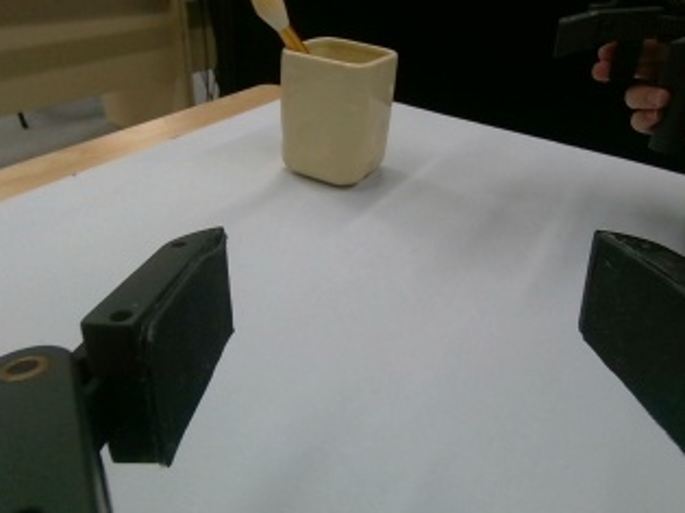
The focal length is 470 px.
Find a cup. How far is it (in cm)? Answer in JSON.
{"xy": [338, 109], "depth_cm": 39.0}
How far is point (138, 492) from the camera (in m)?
0.197
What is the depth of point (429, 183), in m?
0.453
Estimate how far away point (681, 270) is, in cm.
8.1
